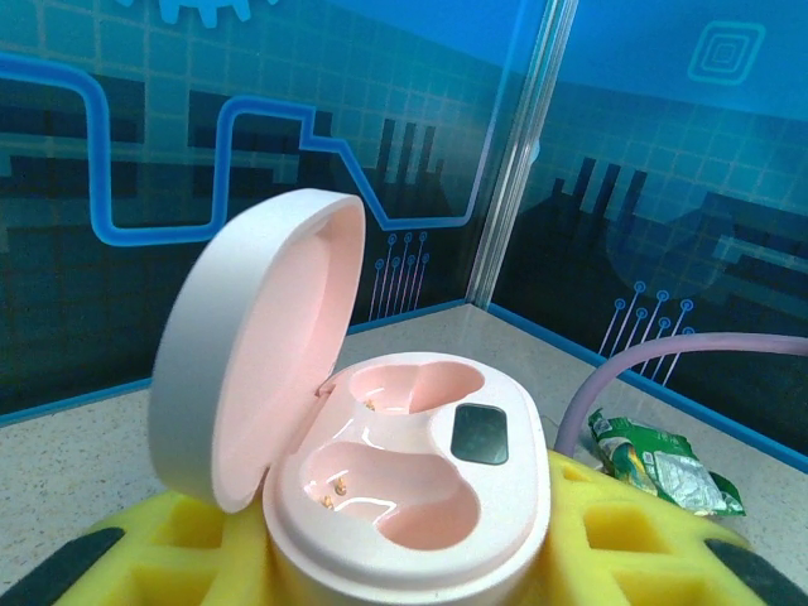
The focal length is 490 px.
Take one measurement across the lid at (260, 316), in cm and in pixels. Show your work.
Physical span ≈ 4.5 cm
Edge pixels: (187, 493), (314, 189)
Span in the image = √((314 - 187)² + (493 - 189)²) = 329 px
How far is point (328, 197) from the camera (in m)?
0.075
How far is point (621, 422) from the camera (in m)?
0.533
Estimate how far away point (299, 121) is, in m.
0.559
